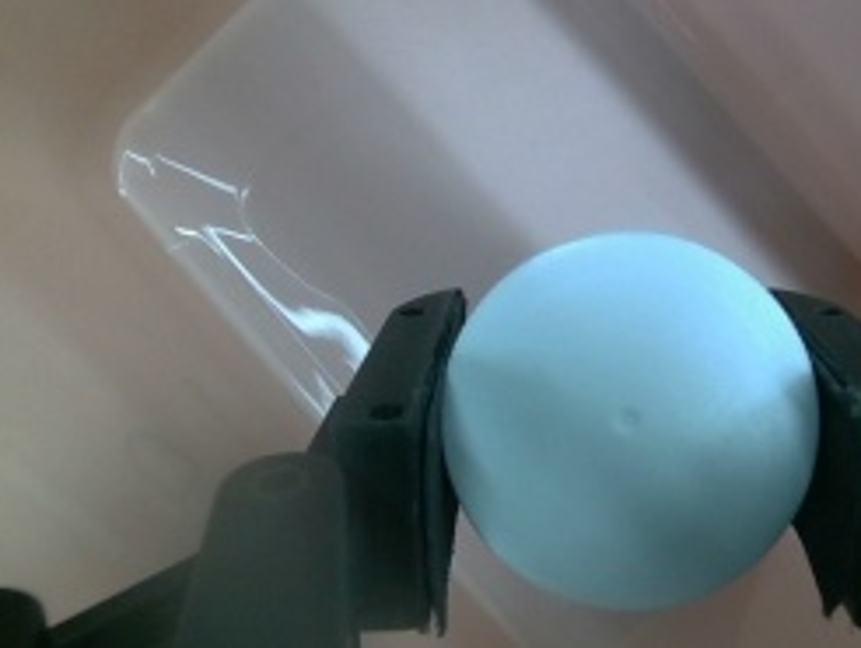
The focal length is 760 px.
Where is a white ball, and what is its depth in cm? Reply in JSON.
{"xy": [628, 418], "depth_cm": 8.1}
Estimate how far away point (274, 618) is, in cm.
5.4
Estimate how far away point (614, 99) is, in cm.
20.4
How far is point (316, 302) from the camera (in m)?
0.214
